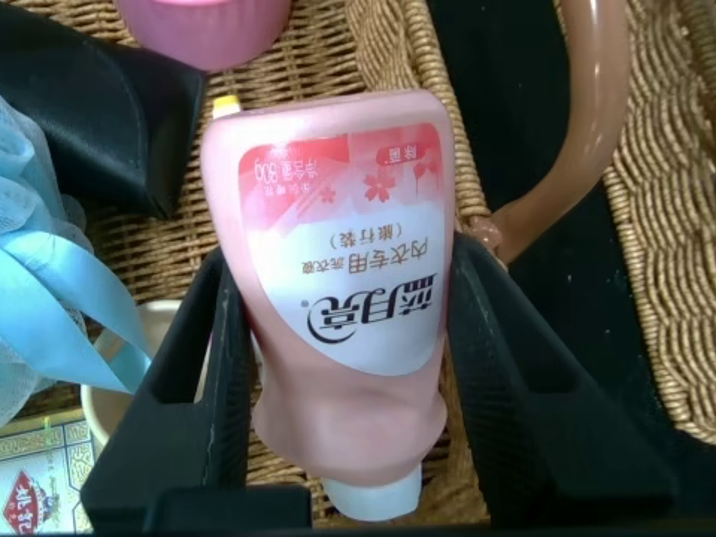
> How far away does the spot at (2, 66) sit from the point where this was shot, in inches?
6.5 inches.
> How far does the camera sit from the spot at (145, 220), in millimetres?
200 millimetres.
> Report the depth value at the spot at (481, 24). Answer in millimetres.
259 millimetres.
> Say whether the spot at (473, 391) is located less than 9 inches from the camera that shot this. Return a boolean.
True
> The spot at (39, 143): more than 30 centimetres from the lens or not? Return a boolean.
False
